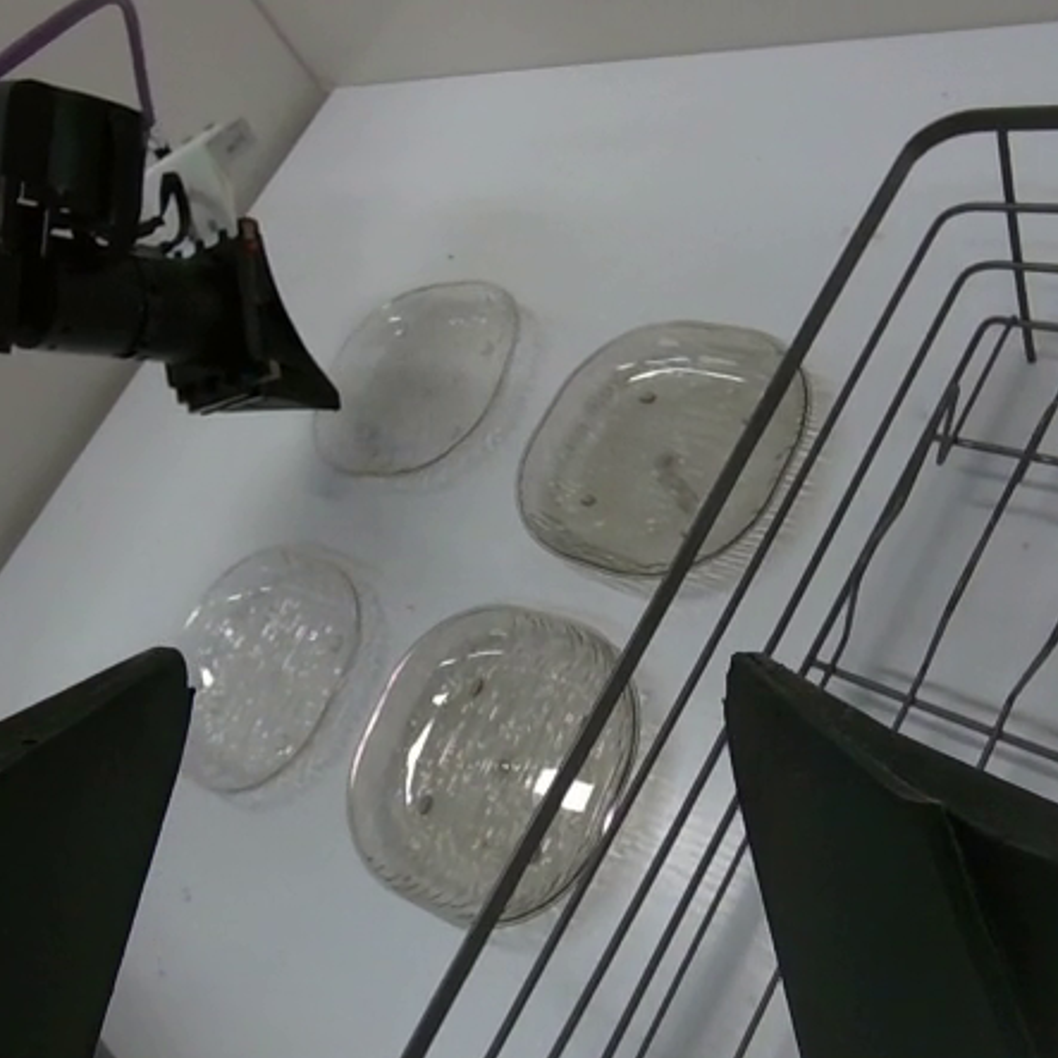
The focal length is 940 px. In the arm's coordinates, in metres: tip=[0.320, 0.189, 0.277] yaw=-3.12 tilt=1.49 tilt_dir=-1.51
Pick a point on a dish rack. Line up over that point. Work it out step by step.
Dish rack: at (989, 557)
Spot straight below the gripper: (839, 962)
Error right in the picture: about 0.090 m
Error up in the picture: about 0.141 m
Picture right, in the arm's axes = (cos(yaw), sin(yaw)) = (cos(-3.12), sin(-3.12)) = (-1.000, -0.022)
Picture up, in the arm's axes = (-sin(yaw), cos(yaw)) = (0.022, -1.000)
Move = error right * picture right + error up * picture up = 0.090 * (-1.000, -0.022) + 0.141 * (0.022, -1.000) = (-0.087, -0.143) m
Target = tip + move = (0.320, 0.189) + (-0.087, -0.143) = (0.233, 0.046) m
Distance to move = sqrt((-0.087)^2 + (-0.143)^2) = 0.167 m
Lined up already (within 0.02 m)? 0.167 >= 0.02, so no
